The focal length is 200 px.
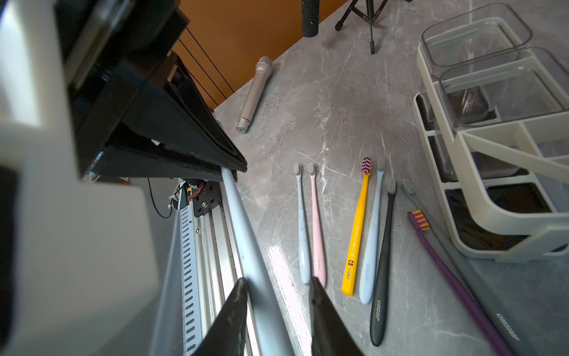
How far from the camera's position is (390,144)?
314 mm

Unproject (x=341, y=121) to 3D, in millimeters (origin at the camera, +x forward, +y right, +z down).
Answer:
(382, 120, -93)

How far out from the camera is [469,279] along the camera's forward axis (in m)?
0.200

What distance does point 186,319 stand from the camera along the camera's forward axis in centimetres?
32.8

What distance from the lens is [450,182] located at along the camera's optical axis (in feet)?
0.778

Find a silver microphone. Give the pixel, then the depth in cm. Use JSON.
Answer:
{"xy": [257, 92], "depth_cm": 53.0}

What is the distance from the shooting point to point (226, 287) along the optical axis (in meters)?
0.328

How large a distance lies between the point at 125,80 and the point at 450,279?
11.76 inches

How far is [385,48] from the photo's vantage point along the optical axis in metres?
0.424

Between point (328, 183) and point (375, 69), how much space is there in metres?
0.253

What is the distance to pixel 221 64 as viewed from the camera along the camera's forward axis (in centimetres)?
63.3

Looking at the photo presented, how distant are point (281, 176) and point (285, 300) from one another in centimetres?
19.3

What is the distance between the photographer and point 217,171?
0.133 meters

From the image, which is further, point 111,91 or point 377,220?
point 377,220

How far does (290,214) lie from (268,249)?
6.3 centimetres

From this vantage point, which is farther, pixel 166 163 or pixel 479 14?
pixel 479 14

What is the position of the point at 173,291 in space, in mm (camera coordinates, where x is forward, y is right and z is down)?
(378, -200, 208)
